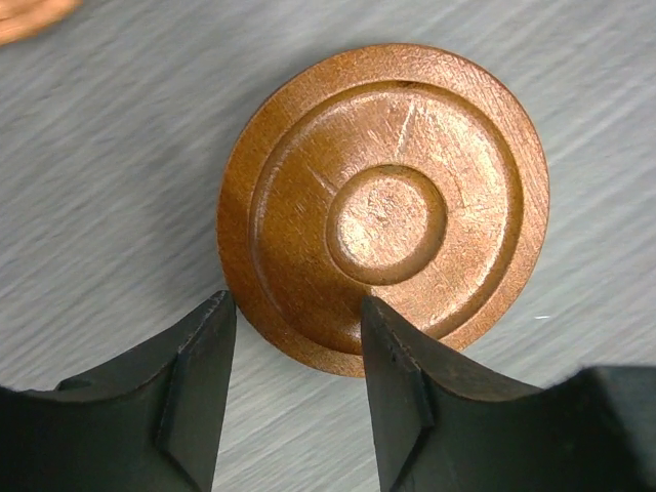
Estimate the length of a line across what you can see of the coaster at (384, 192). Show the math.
True span ≈ 10.6 cm
Edge pixels: (220, 249), (545, 162)
Span in pixels = √((545 - 220)² + (249 - 162)²) = 336 px
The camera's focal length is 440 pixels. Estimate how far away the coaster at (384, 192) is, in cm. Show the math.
Distance = focal length × true span / span in pixels = 440 × 10.6 / 336 = 13.9 cm
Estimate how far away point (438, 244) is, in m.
0.144
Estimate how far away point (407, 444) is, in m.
0.081
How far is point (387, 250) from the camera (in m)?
0.144
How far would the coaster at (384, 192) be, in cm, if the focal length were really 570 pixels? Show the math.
Distance = focal length × true span / span in pixels = 570 × 10.6 / 336 = 18.0 cm
